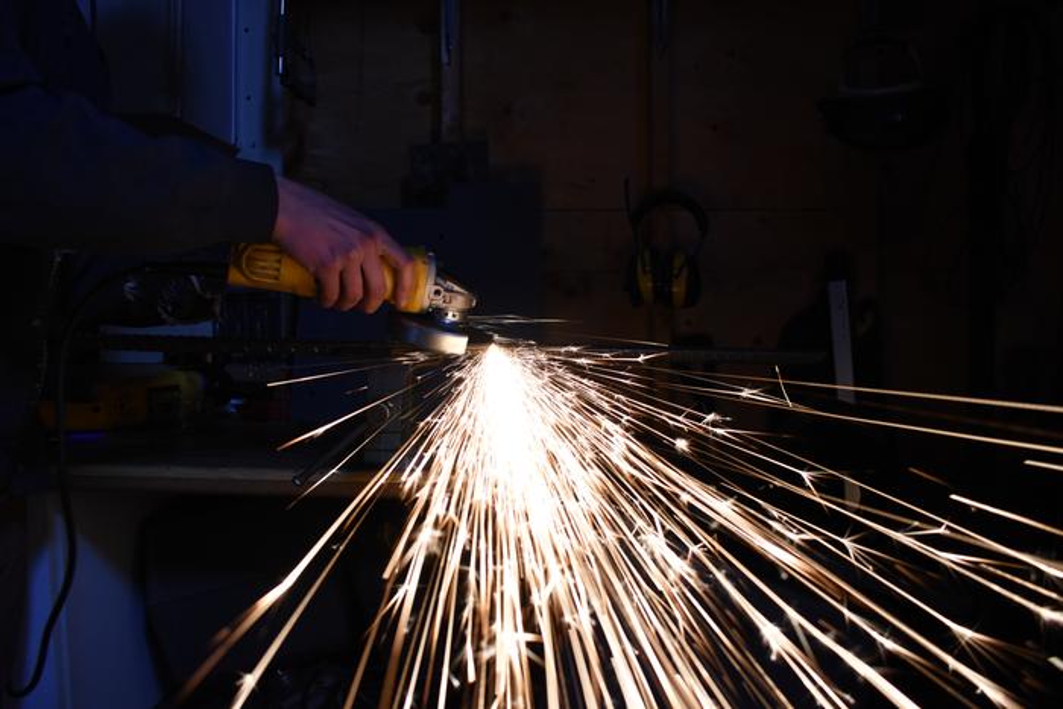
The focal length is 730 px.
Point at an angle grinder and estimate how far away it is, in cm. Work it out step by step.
Pixel: (418, 310)
Endpoints: (230, 258), (463, 316)
Size in the image = sqrt((463 - 230)**2 + (316 - 258)**2) = 240 px
True size ~ 24.7 cm
Distance from the camera = focal length * true size / size in the image = 730 * 24.7 / 240 = 75.1 cm
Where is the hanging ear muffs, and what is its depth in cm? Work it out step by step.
Pixel: (668, 261)
Endpoints: (664, 304), (667, 190)
Size in the image = sqrt((667 - 664)**2 + (304 - 190)**2) = 114 px
True size ~ 20.0 cm
Distance from the camera = focal length * true size / size in the image = 730 * 20.0 / 114 = 128.1 cm
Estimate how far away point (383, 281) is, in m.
0.72
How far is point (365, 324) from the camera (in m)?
1.26
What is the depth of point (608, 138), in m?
1.45
